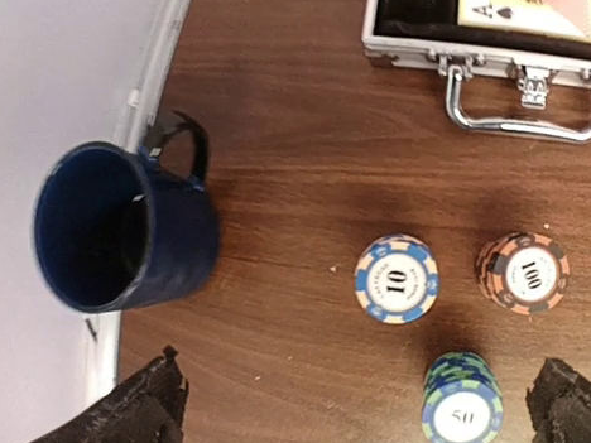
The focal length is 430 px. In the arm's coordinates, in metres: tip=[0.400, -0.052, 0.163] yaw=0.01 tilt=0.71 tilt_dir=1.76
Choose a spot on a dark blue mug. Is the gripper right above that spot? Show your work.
Dark blue mug: at (126, 229)
Spot straight below the gripper: (394, 327)
Offset right in the image ≈ -0.179 m
Offset up in the image ≈ 0.055 m
Image right, in the arm's axes = (cos(yaw), sin(yaw)) = (cos(0.01), sin(0.01)) = (1.000, 0.010)
Image up, in the arm's axes = (-sin(yaw), cos(yaw)) = (-0.010, 1.000)
Move = offset right × image right + offset up × image up = -0.179 × (1.000, 0.010) + 0.055 × (-0.010, 1.000) = (-0.180, 0.053) m
New position = tip + move = (0.400, -0.052) + (-0.180, 0.053) = (0.220, 0.001) m
Distance to move = √((-0.180)² + 0.053²) = 0.188 m
Lined up (within 0.02 m)? 0.188 ≥ 0.02, so no
